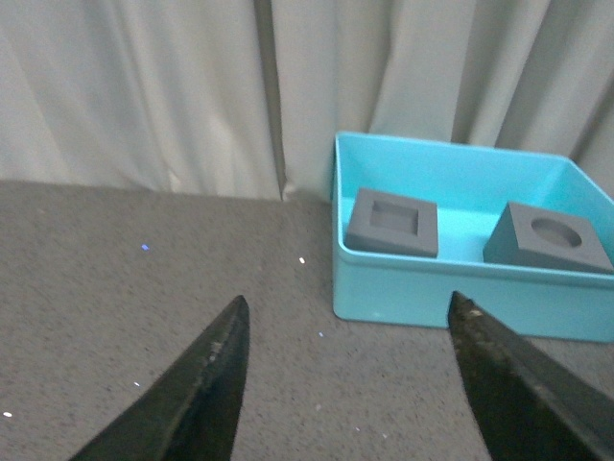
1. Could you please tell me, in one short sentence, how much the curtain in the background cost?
I can't tell the curtain's price from the photo.
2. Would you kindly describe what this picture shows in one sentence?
An open light blue bin with two dark grey blocks inside sits on a speckled grey-brown surface in front of a pale curtain, with two blurry dark gripper fingers in the foreground.
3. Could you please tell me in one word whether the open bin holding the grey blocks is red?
Blue
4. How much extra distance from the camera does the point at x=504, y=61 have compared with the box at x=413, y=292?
Around 9.0 centimetres.
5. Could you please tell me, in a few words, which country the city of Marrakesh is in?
It is in Morocco.
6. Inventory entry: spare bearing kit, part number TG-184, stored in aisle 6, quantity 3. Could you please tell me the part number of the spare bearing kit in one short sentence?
The part number is TG-184.
